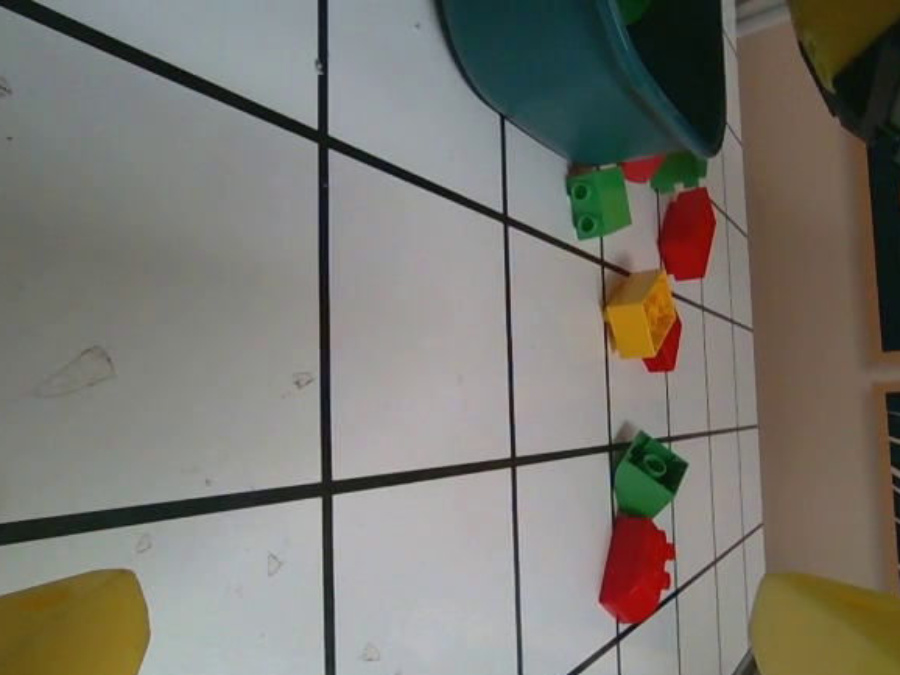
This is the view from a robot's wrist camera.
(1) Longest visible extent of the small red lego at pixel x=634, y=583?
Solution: The maximum extent of the small red lego at pixel x=634, y=583 is roughly 0.052 metres.
